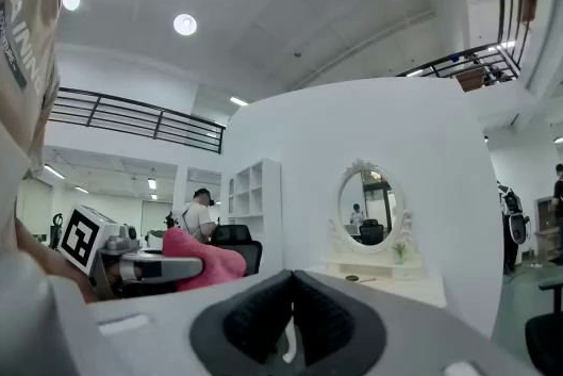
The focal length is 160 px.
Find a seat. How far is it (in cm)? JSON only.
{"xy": [232, 235], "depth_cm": 143.7}
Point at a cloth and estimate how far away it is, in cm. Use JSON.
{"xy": [222, 266], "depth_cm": 21.2}
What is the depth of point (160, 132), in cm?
278.4
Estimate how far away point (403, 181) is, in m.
1.058
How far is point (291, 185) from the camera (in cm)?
190.5
